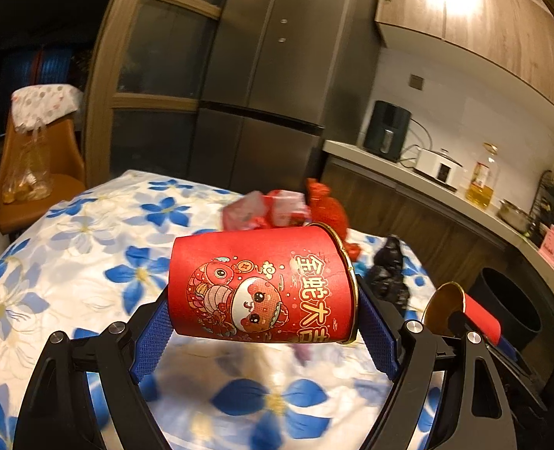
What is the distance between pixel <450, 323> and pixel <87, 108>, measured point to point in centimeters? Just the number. 124.0
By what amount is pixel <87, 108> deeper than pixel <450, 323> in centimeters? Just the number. 52.8
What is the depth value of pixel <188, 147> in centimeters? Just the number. 128.1
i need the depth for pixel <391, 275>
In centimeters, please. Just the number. 27.4
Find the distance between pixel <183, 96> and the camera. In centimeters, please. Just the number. 111.0
